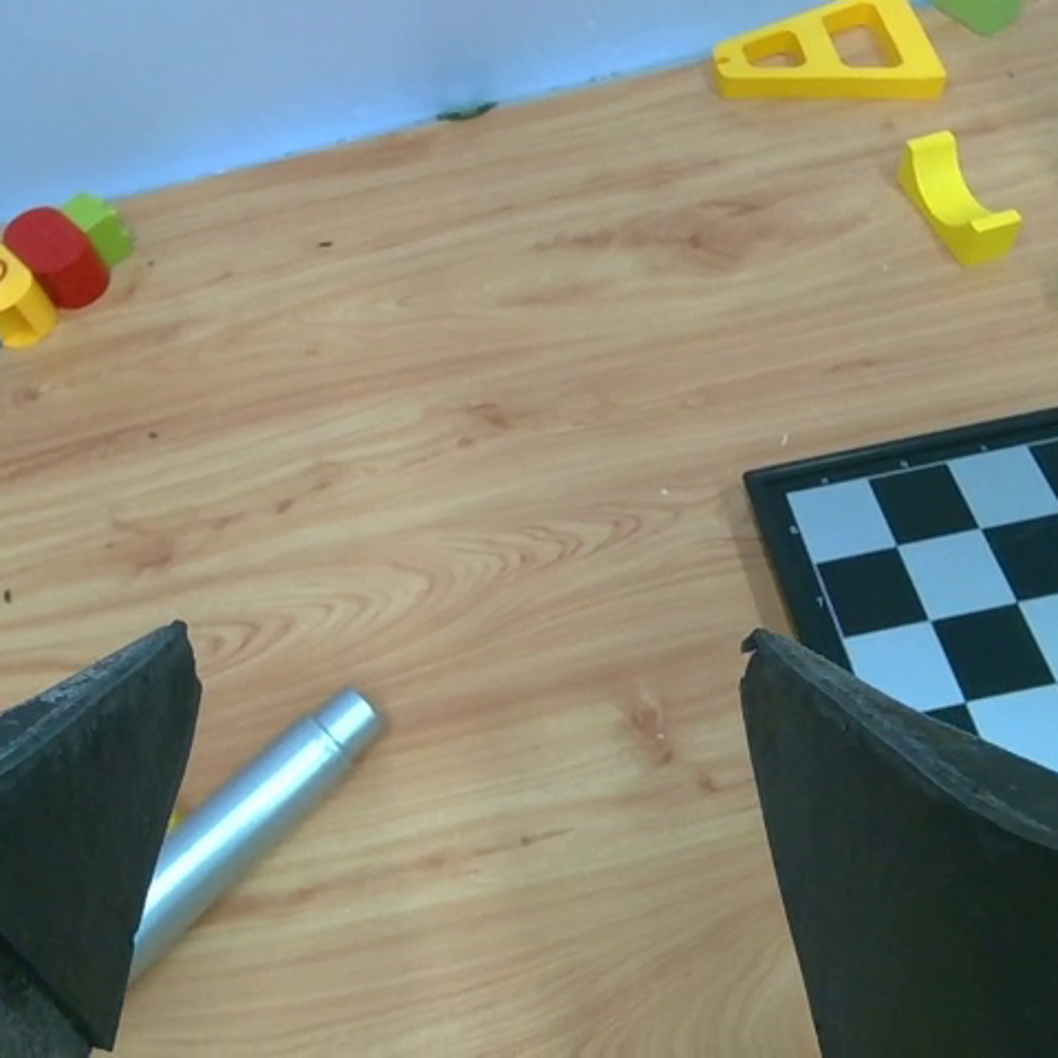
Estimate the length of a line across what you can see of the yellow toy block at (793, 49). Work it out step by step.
Physical size ≈ 12.7 cm
Edge pixels: (715, 49), (933, 49)
Size in the image = 933 - 715 = 218 px
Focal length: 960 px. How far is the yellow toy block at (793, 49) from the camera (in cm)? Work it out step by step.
Distance from the camera = focal length · physical size / size in the image = 960 · 12.7 / 218 = 55.9 cm
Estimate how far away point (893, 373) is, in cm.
46.8
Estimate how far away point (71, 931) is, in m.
0.102
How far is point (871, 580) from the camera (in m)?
0.394
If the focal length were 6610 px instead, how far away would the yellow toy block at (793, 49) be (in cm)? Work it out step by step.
Distance from the camera = focal length · physical size / size in the image = 6610 · 12.7 / 218 = 385.1 cm
